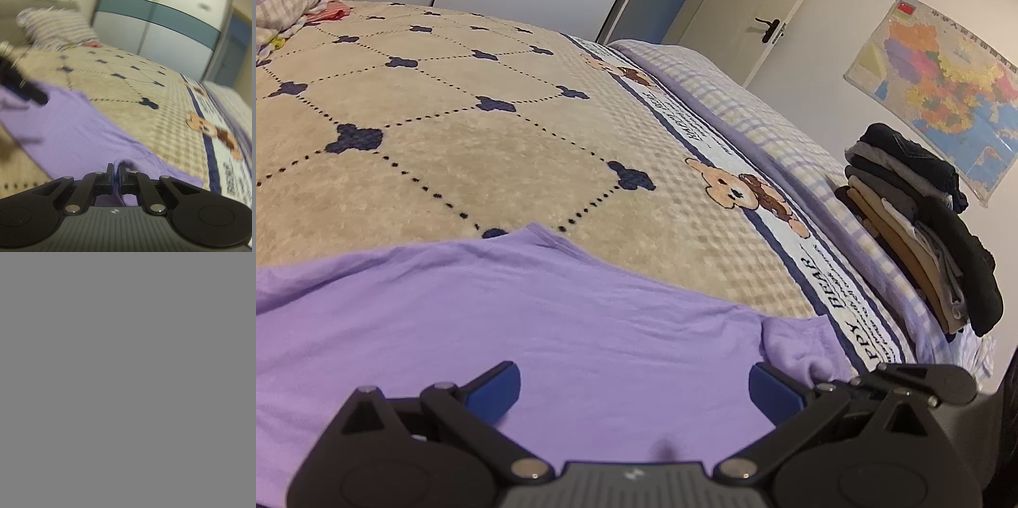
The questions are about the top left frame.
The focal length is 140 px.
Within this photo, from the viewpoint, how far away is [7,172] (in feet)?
0.431

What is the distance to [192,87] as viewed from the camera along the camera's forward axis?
2.932ft

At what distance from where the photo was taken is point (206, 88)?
1091 mm

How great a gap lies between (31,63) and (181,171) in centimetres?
61.4

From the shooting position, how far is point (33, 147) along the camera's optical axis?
0.570 ft

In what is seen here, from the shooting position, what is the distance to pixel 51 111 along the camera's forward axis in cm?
24.4

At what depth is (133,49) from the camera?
1708 millimetres

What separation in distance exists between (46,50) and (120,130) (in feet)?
2.508

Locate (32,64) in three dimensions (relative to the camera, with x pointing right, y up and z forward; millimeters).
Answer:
(-361, 249, 440)

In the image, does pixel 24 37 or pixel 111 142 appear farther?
pixel 24 37

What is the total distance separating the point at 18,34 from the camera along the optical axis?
1.902ft

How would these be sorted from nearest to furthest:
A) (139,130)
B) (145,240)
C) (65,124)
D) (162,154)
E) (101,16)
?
(145,240), (65,124), (162,154), (139,130), (101,16)

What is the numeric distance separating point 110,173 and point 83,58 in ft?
2.361

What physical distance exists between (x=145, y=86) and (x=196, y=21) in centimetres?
159.0

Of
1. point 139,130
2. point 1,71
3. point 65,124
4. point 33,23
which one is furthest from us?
point 33,23

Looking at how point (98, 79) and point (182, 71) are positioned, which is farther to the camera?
point (182, 71)

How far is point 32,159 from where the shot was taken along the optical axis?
0.527 feet

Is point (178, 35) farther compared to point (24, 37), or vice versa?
point (178, 35)

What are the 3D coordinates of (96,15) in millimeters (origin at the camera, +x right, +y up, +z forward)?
(-385, 1573, 1575)

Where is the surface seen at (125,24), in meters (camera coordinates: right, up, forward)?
(0.026, 1.337, 1.564)

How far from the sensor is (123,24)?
156.9cm

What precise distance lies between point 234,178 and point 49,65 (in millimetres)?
695

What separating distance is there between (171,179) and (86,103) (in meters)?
0.257
